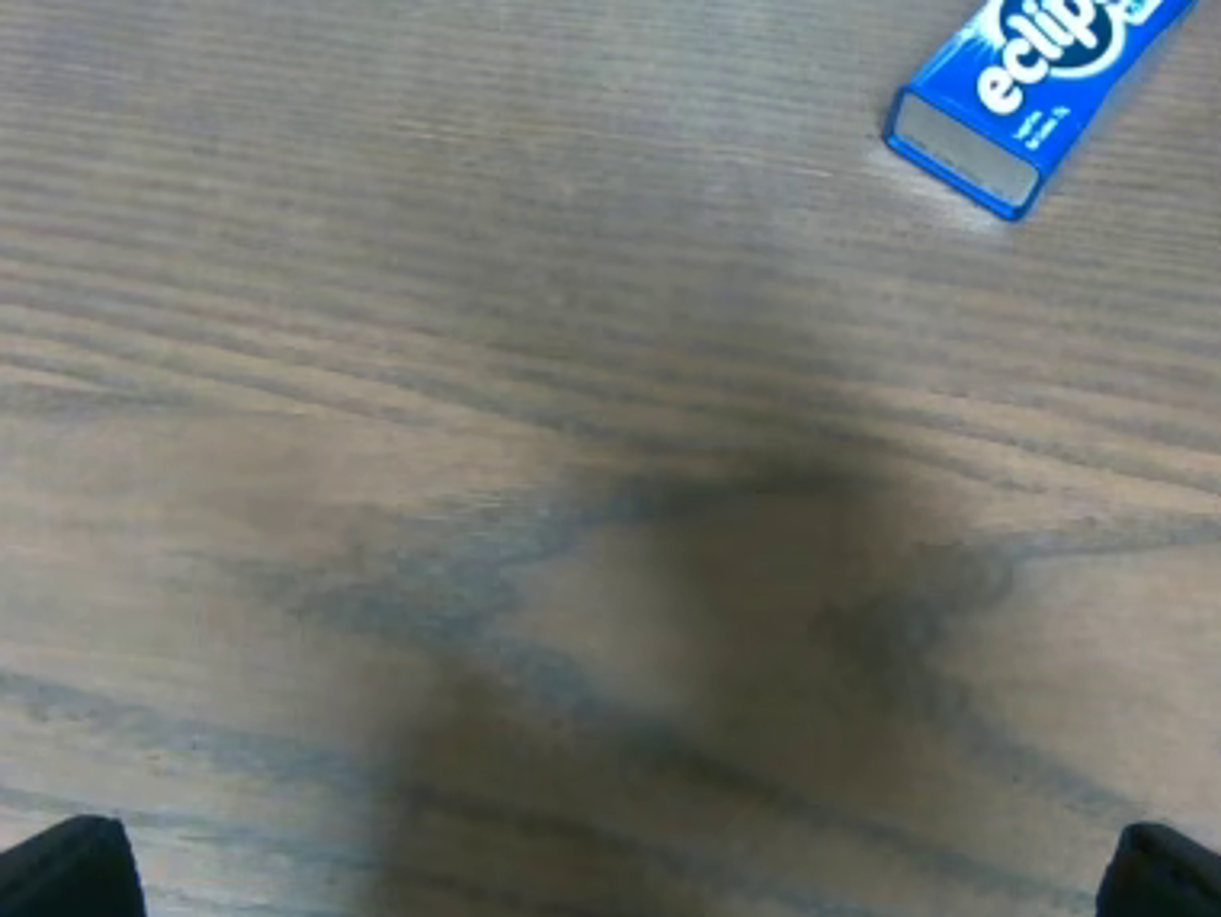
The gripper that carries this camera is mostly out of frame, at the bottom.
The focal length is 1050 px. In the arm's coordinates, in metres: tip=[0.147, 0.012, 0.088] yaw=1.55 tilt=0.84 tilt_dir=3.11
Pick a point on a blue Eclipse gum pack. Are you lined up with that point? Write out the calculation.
Blue Eclipse gum pack: pixel (991, 117)
Where the gripper would land if lowered vertically: (603, 901)
Offset right in the image ≈ 0.084 m
Offset up in the image ≈ 0.160 m
Image right, in the arm's axes = (cos(yaw), sin(yaw)) = (cos(1.55), sin(1.55)) = (0.021, 1.000)
Image up, in the arm's axes = (-sin(yaw), cos(yaw)) = (-1.000, 0.021)
Move = offset right × image right + offset up × image up = 0.084 × (0.021, 1.000) + 0.160 × (-1.000, 0.021) = (-0.158, 0.087) m
Target = tip + move = (0.147, 0.012) + (-0.158, 0.087) = (-0.011, 0.099) m
Length of the move = √((-0.158)² + 0.087²) = 0.180 m
Lined up (within 0.02 m)? 0.180 ≥ 0.02, so no
